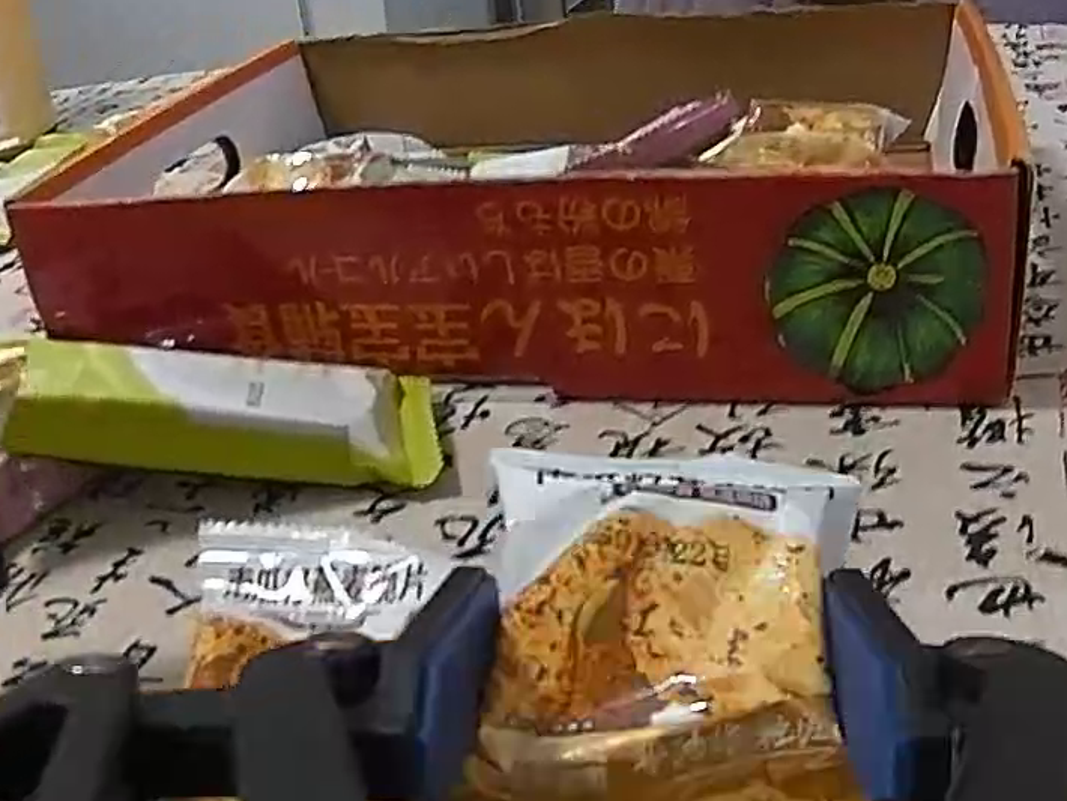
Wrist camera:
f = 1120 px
### Would a person carrying the oat crisp packet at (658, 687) over to the green pumpkin emblem have to move it toward the right or the left side of the photo?
right

### Is the measured width of the green pumpkin emblem below 1.1 in?
Nope

### If the green pumpkin emblem were picked up and set down at the red box at (658, 280), which way would it have moved across the image: left or right?
left

### The red box at (658, 280) is where the oat crisp packet needs to go. Does it have to move closer to the camera or farther from the camera?
farther

